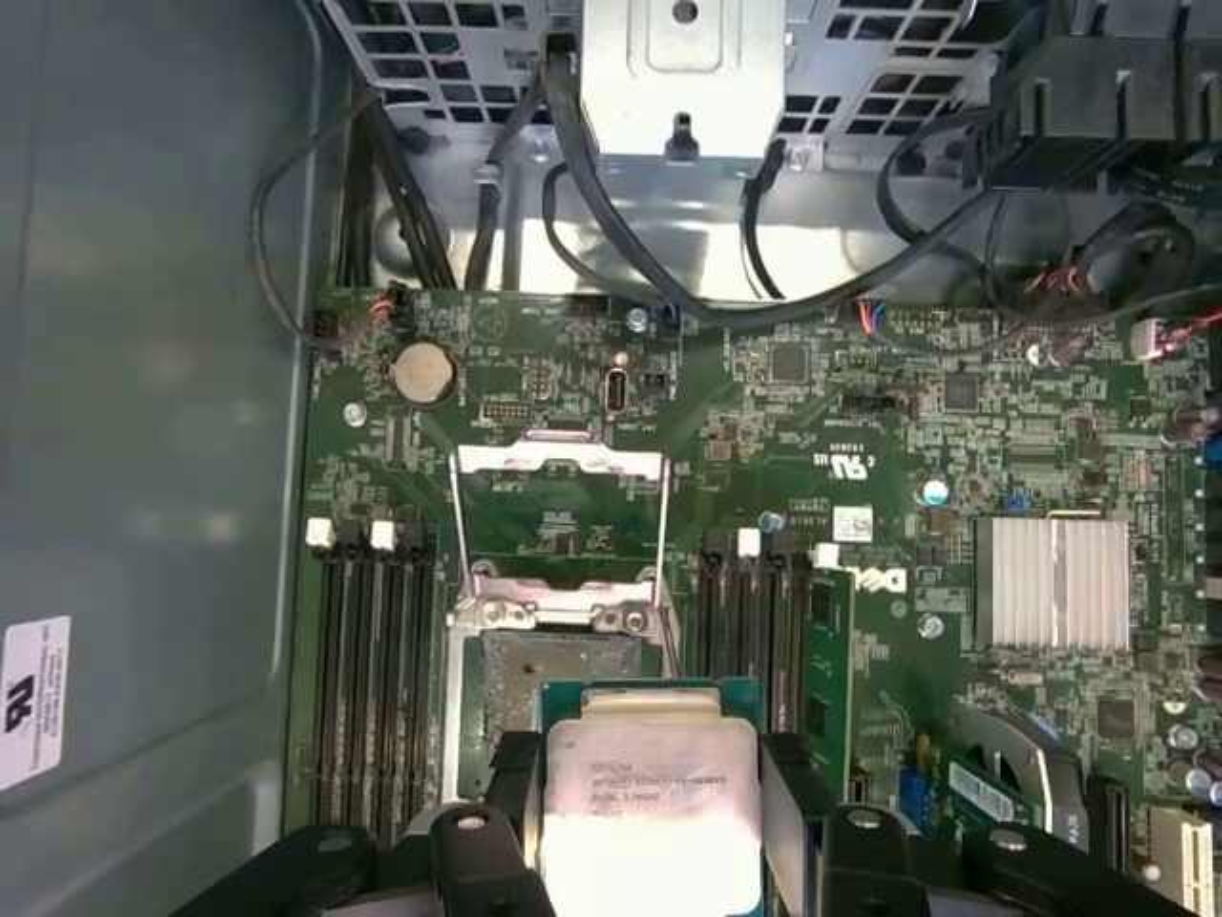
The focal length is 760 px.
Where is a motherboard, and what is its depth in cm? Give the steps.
Location: (944, 553)
Endpoints: (301, 558), (1205, 622)
Apparent size = √((1205 − 301)² + (622 − 558)²) = 906 px
Actual size ≈ 30.0 cm
Distance from the camera = focal length × actual size ÷ apparent size = 760 × 30.0 ÷ 906 = 25.2 cm
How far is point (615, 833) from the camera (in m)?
0.148
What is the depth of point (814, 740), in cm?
22.9
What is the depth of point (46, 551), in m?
0.143
